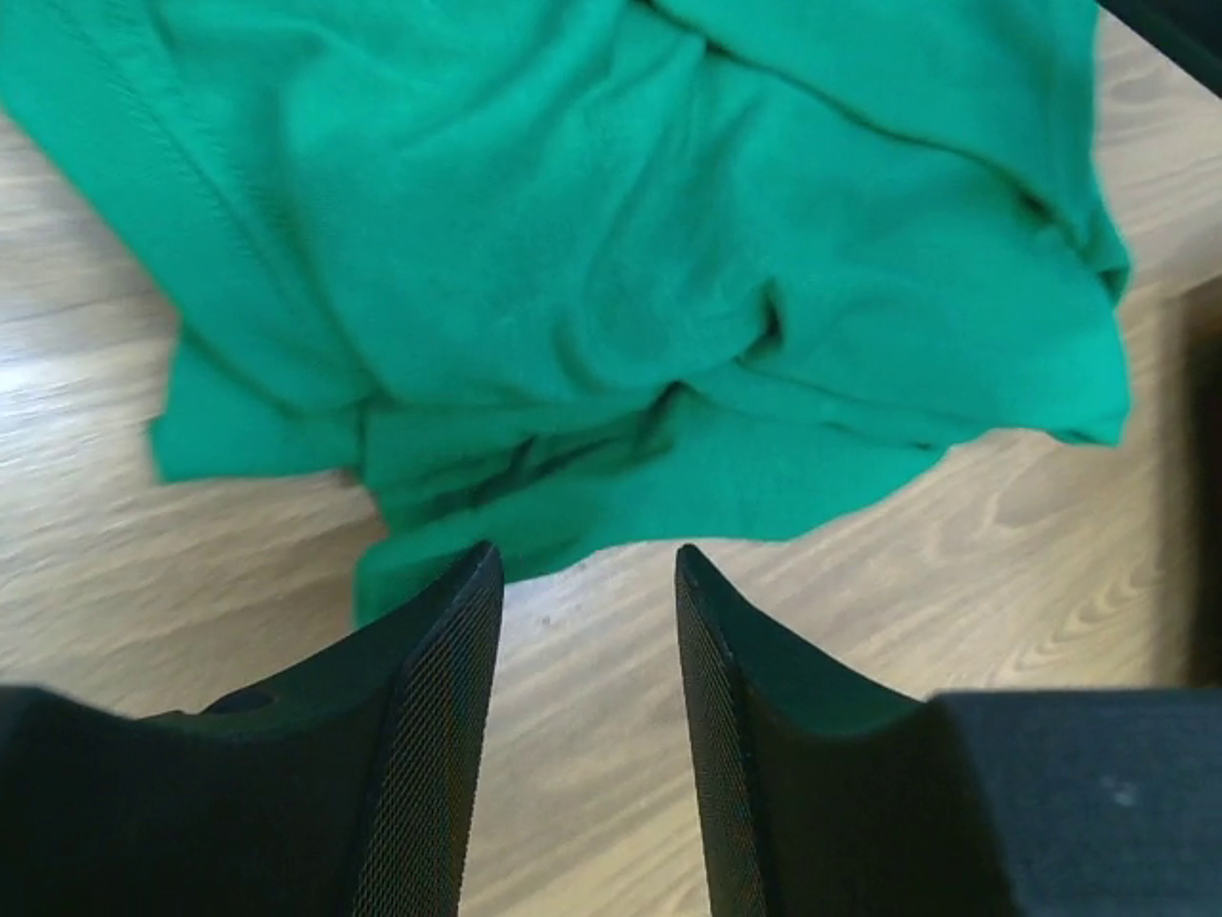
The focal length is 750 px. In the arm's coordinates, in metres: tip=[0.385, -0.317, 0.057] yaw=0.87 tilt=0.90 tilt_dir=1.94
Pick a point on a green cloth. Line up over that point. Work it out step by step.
Green cloth: pixel (596, 276)
Spot straight below the gripper: (530, 539)
Offset right in the image: about 0.003 m
Offset up in the image: about 0.056 m
Image right, in the arm's axes = (cos(yaw), sin(yaw)) = (cos(0.87), sin(0.87)) = (0.645, 0.764)
Image up, in the arm's axes = (-sin(yaw), cos(yaw)) = (-0.764, 0.645)
Move = offset right * image right + offset up * image up = 0.003 * (0.645, 0.764) + 0.056 * (-0.764, 0.645) = (-0.041, 0.038) m
New position = tip + move = (0.385, -0.317) + (-0.041, 0.038) = (0.344, -0.279) m
Length of the move = sqrt((-0.041)^2 + 0.038^2) = 0.056 m
Lined up before the move (within 0.02 m)? 0.056 >= 0.02, so no
